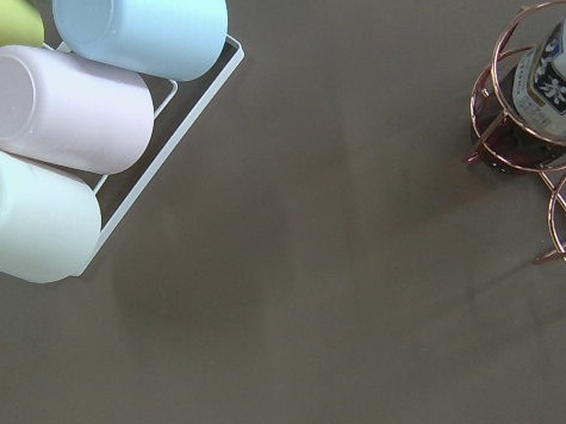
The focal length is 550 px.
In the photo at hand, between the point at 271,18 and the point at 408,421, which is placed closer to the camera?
the point at 408,421

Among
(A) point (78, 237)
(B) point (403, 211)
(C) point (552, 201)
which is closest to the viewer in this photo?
(A) point (78, 237)

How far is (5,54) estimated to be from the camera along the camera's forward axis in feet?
0.976

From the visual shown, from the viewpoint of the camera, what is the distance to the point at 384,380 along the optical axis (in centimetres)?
39.9

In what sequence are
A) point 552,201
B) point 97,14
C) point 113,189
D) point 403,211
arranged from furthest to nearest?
point 113,189
point 403,211
point 552,201
point 97,14

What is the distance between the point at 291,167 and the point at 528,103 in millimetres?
187

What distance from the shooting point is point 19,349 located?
43.7 centimetres

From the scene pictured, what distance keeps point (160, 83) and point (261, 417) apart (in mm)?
276

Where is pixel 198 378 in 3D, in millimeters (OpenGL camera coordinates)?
(-64, -126, -416)

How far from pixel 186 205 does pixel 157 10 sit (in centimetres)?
16.7

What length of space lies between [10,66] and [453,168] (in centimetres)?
30.4

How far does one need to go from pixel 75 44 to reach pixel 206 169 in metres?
0.156

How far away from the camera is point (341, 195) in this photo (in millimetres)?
428

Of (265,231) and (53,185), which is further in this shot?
(265,231)

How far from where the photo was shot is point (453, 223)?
1.359 feet

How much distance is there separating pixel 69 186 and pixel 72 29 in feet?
0.296

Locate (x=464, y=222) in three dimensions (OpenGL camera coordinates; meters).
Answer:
(0.135, -0.008, -0.414)

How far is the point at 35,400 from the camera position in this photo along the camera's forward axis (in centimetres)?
42.7

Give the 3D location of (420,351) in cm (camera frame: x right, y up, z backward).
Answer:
(10.0, -10.2, -40.0)

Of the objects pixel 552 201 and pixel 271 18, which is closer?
pixel 552 201

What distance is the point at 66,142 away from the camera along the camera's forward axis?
312 millimetres

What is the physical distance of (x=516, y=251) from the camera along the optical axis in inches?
15.96

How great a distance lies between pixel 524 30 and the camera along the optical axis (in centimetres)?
43.5
